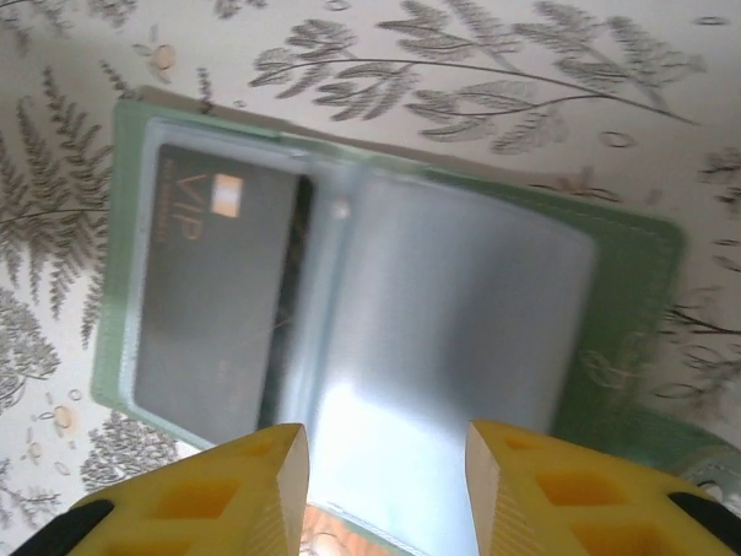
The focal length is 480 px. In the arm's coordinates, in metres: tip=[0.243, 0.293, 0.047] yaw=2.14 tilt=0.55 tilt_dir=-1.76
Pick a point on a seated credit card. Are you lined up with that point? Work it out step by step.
Seated credit card: pixel (212, 286)
Where the gripper would land: (436, 392)
Offset right in the image ≈ -0.064 m
Offset up in the image ≈ 0.027 m
Image right, in the arm's axes = (cos(yaw), sin(yaw)) = (cos(2.14), sin(2.14)) = (-0.539, 0.842)
Image up, in the arm's axes = (-sin(yaw), cos(yaw)) = (-0.842, -0.539)
Move = offset right * image right + offset up * image up = -0.064 * (-0.539, 0.842) + 0.027 * (-0.842, -0.539) = (0.012, -0.068) m
Target = tip + move = (0.243, 0.293) + (0.012, -0.068) = (0.255, 0.225) m
Length of the move = sqrt(0.012^2 + (-0.068)^2) = 0.069 m
Lined up (within 0.02 m)? 0.069 >= 0.02, so no
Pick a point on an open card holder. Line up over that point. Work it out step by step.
Open card holder: pixel (623, 323)
Where the gripper would land: (436, 392)
Offset right in the image ≈ 0.043 m
Offset up in the image ≈ 0.020 m
Image right, in the arm's axes = (cos(yaw), sin(yaw)) = (cos(2.14), sin(2.14)) = (-0.539, 0.842)
Image up, in the arm's axes = (-sin(yaw), cos(yaw)) = (-0.842, -0.539)
Move = offset right * image right + offset up * image up = 0.043 * (-0.539, 0.842) + 0.020 * (-0.842, -0.539) = (-0.040, 0.025) m
Target = tip + move = (0.243, 0.293) + (-0.040, 0.025) = (0.203, 0.318) m
Length of the move = sqrt((-0.040)^2 + 0.025^2) = 0.047 m
Lined up before the move (within 0.02 m)? 0.047 >= 0.02, so no
